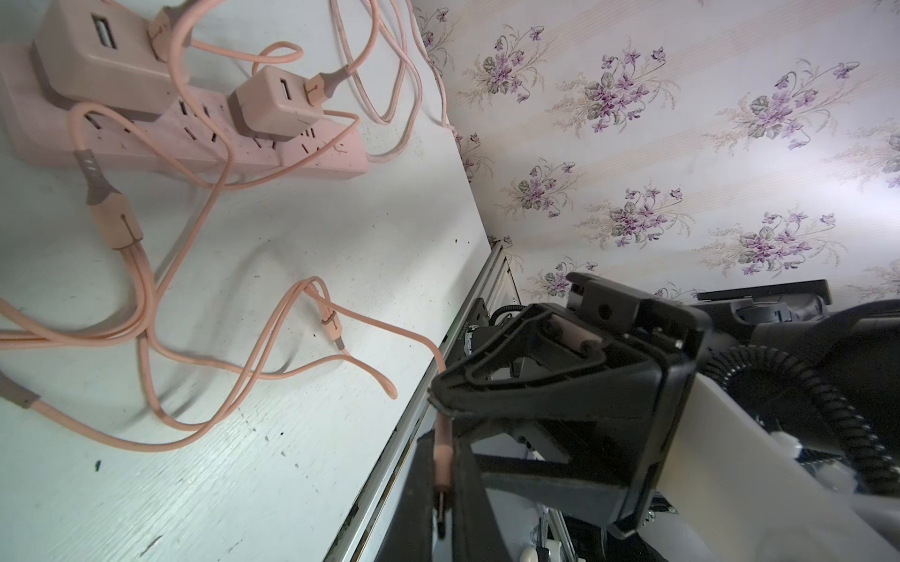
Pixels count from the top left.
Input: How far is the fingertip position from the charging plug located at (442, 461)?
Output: About 1.3 cm
